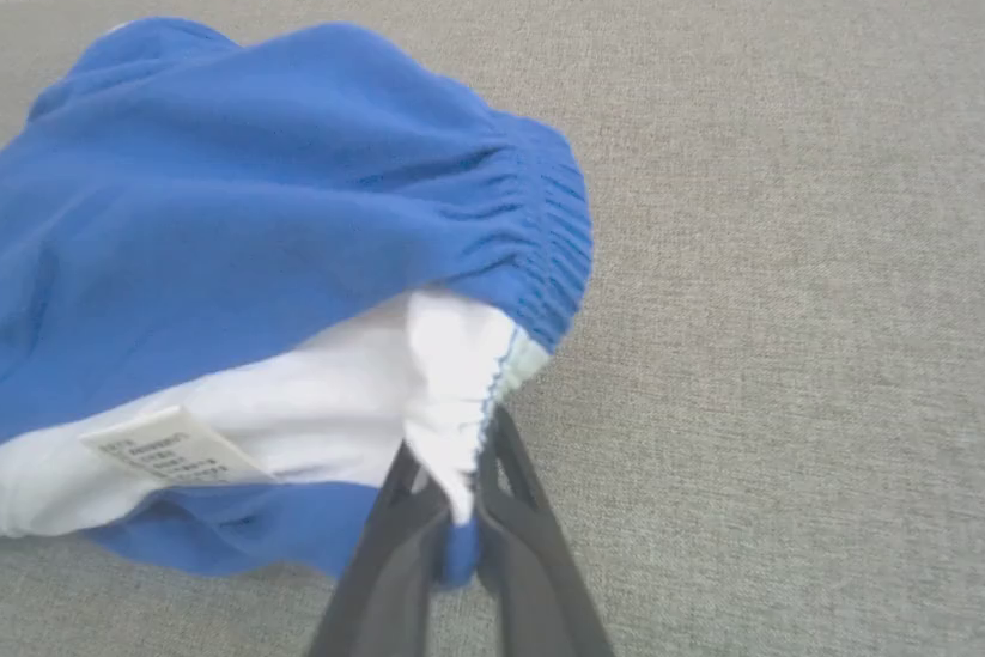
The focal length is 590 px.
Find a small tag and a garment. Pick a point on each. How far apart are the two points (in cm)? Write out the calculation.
Small tag: at (166, 446), depth ≈ 12.2 cm
Garment: at (241, 285), depth ≈ 11.2 cm
Offset in the image plane ≈ 3.7 cm
Depth offset = 12.2 - 11.2 = 1.0 cm
Distance = √(offset in the image plane² + depth offset²) = √(3.7² + 1.0²) = 3.8 cm
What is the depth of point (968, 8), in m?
0.24
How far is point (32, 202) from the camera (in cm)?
13.6
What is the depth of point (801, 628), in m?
0.14
